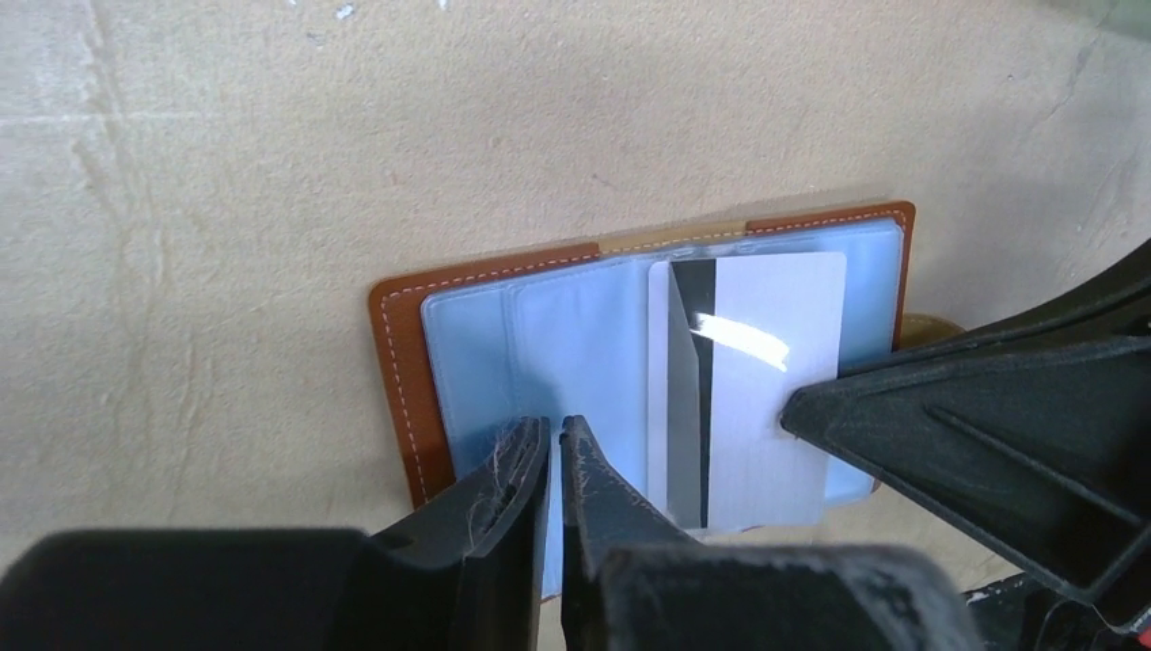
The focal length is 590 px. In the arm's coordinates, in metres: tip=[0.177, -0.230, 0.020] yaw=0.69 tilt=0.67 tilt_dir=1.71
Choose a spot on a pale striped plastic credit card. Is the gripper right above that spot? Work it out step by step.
Pale striped plastic credit card: at (767, 393)
Spot straight below the gripper: (539, 412)
Gap right in the image ≈ 0.064 m
Gap up in the image ≈ 0.002 m
Image right, in the arm's axes = (cos(yaw), sin(yaw)) = (cos(0.69), sin(0.69)) = (0.771, 0.637)
Image up, in the arm's axes = (-sin(yaw), cos(yaw)) = (-0.637, 0.771)
Move = gap right × image right + gap up × image up = 0.064 × (0.771, 0.637) + 0.002 × (-0.637, 0.771) = (0.048, 0.042) m
New position = tip + move = (0.177, -0.230) + (0.048, 0.042) = (0.225, -0.188) m
Distance to move = √(0.048² + 0.042²) = 0.064 m
Lined up (within 0.02 m)? 0.064 ≥ 0.02, so no
